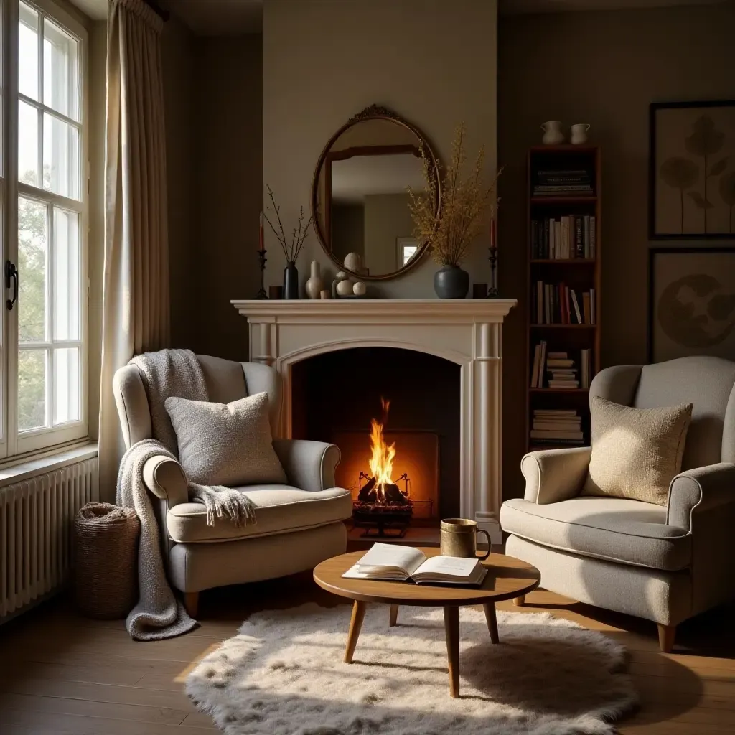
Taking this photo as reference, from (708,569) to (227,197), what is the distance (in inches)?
135

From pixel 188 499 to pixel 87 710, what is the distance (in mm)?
978

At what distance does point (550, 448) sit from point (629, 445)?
1.12 meters

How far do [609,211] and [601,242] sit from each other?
0.19 m

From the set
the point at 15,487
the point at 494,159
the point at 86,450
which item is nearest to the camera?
the point at 15,487

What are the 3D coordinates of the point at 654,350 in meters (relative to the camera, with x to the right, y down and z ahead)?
(1.65, -0.10, 4.59)

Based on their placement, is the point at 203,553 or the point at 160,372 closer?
the point at 203,553

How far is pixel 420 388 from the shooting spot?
4719 millimetres

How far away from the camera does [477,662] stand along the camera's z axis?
2688 millimetres

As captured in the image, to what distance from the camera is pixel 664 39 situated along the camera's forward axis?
4.55m

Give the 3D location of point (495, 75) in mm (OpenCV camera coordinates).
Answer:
(694, -1585, 4328)

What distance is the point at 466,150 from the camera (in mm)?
4359

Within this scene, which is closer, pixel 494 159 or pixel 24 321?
pixel 24 321

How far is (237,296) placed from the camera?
4.94m

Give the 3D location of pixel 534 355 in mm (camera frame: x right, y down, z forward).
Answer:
(956, -68, 4574)

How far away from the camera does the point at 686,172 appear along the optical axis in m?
4.54

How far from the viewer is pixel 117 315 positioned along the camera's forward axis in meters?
3.79

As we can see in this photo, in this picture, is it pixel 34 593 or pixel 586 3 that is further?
pixel 586 3

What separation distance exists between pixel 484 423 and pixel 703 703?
1.97 meters

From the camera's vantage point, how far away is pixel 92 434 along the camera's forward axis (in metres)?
3.89

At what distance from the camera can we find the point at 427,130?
4.41 m

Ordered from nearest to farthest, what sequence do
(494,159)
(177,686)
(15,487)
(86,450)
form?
(177,686) → (15,487) → (86,450) → (494,159)

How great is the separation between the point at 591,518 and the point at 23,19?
3.09m
